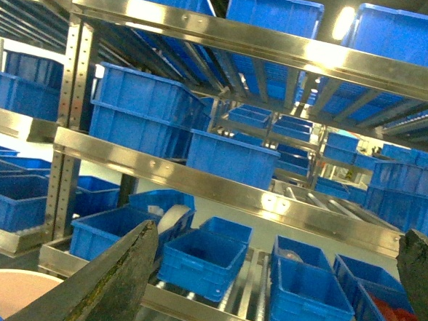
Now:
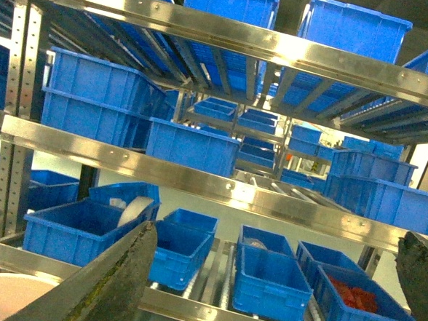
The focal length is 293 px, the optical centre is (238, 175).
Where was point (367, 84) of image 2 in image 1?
[418, 94]
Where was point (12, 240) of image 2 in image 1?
[60, 244]
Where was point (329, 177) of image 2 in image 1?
[370, 189]
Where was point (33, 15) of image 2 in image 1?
[85, 33]
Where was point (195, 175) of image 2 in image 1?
[235, 188]
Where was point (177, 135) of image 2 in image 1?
[218, 147]
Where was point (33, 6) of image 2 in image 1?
[85, 24]
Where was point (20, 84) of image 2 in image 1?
[72, 98]
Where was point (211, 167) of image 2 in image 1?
[250, 179]
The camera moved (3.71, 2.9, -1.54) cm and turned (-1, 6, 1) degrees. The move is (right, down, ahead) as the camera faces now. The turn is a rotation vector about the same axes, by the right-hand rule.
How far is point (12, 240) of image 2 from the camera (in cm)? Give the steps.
Match in image 1: (60, 244)
Lens distortion: small
Without the rotation = (60, 244) rotated by (1, -6, -1) degrees = (17, 247)
Parallax in y = 247 - 240 = 7 px, too small to triangulate
Depth by eye ~ 134.3 cm
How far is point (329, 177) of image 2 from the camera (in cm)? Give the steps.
Match in image 1: (370, 189)
Lens distortion: small
Without the rotation = (370, 189) rotated by (1, -6, -1) degrees = (335, 181)
Parallax in x = 335 - 329 = 6 px, too small to triangulate
Depth by eye ~ 163.4 cm
